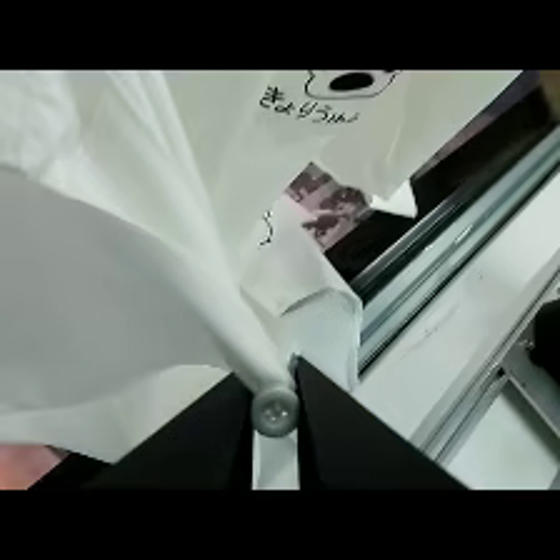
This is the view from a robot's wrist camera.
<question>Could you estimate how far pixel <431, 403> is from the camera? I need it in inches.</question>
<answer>19.5</answer>
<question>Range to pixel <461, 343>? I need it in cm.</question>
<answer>55.0</answer>
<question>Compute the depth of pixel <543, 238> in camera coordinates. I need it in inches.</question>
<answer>25.1</answer>
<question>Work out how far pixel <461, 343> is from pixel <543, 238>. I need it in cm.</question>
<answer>18.0</answer>
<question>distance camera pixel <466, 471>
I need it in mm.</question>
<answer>478</answer>
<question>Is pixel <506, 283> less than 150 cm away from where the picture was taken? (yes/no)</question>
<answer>Yes.</answer>
